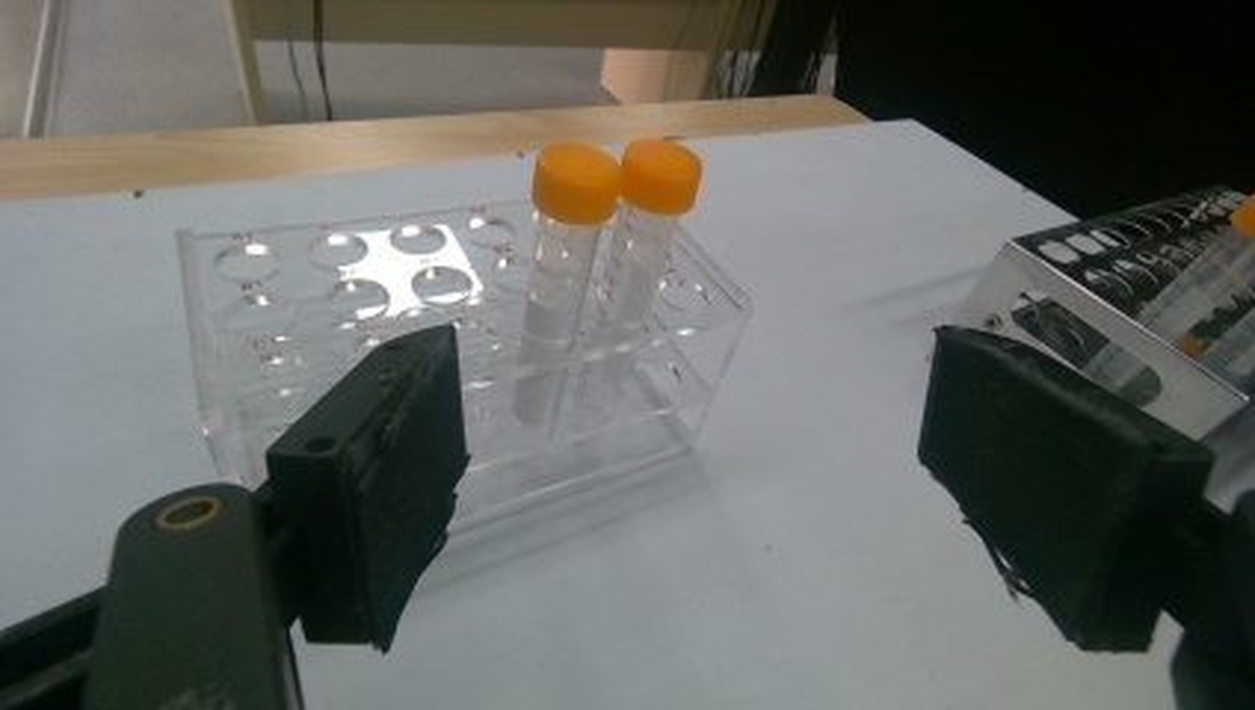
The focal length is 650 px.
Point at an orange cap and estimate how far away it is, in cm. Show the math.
Location: (578, 170)
Edge pixels: (534, 183), (617, 183)
Size in the image = 617 - 534 = 83 px
Real size ≈ 1.9 cm
Distance = focal length * real size / size in the image = 650 * 1.9 / 83 = 14.9 cm
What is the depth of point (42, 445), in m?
0.205
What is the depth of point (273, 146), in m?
0.392
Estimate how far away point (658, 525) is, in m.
0.227
